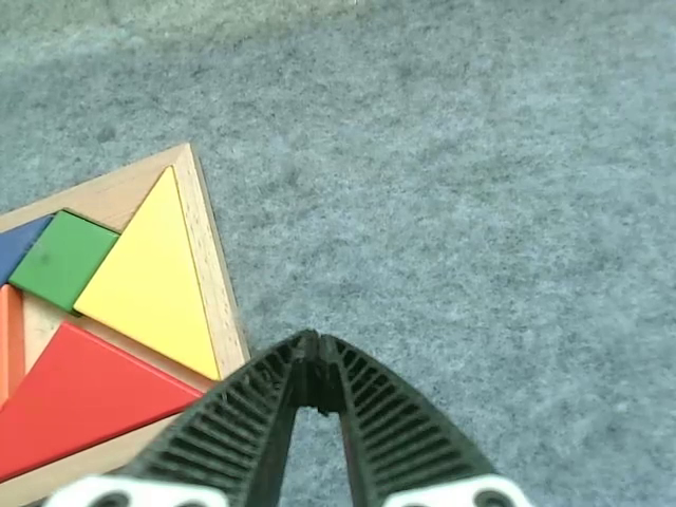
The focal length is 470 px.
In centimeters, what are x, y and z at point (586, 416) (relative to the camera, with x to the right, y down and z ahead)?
(7.2, 4.9, 14.5)

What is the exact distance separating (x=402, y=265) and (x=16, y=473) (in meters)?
0.15

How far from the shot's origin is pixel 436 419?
0.09 m

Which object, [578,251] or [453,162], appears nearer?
[578,251]

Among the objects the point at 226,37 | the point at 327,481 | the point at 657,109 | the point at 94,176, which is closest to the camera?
the point at 327,481

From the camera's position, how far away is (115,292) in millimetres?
179

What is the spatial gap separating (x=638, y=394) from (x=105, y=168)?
0.750ft

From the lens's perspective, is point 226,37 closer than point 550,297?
No

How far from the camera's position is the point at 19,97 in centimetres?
25.0

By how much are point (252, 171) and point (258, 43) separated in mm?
77

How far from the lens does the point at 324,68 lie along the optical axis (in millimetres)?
223

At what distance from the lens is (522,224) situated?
174 mm

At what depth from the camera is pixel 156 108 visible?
0.23 meters

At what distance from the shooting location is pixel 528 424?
0.15 metres

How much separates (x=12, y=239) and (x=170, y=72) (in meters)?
0.11

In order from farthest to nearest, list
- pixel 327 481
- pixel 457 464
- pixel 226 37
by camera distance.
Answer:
pixel 226 37 > pixel 327 481 > pixel 457 464

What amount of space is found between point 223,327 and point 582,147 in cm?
15.0

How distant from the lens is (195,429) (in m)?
0.09

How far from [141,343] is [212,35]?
0.16 m

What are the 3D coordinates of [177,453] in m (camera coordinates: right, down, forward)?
(-0.030, 0.034, 0.082)

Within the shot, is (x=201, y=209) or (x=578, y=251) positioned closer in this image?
(x=578, y=251)

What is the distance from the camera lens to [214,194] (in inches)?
7.97

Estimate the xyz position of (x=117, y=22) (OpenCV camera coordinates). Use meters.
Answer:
(-0.128, -0.128, 0.264)
